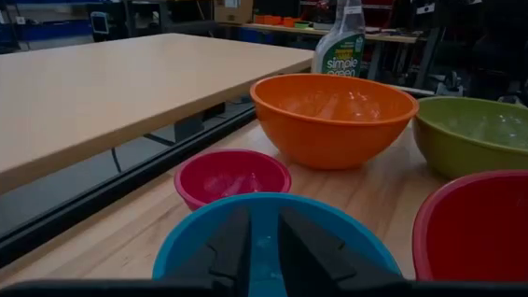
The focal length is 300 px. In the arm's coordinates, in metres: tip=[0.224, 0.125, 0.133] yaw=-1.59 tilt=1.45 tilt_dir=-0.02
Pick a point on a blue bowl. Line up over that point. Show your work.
Blue bowl: pixel (268, 230)
Going straight down, the gripper lands: below the picture
Error right in the picture ~ 0.013 m
Error up in the picture ~ 0.114 m
Picture right, in the arm's axes = (cos(yaw), sin(yaw)) = (cos(-1.59), sin(-1.59)) = (-0.019, -1.000)
Picture up, in the arm's axes = (-sin(yaw), cos(yaw)) = (1.000, -0.019)
Move = error right * picture right + error up * picture up = 0.013 * (-0.019, -1.000) + 0.114 * (1.000, -0.019) = (0.114, -0.015) m
Goal = tip + move = (0.224, 0.125) + (0.114, -0.015) = (0.338, 0.110) m
Distance to move = sqrt(0.114**2 + (-0.015)**2) = 0.115 m
Lined up already (within 0.02 m)? 0.115 >= 0.02, so no
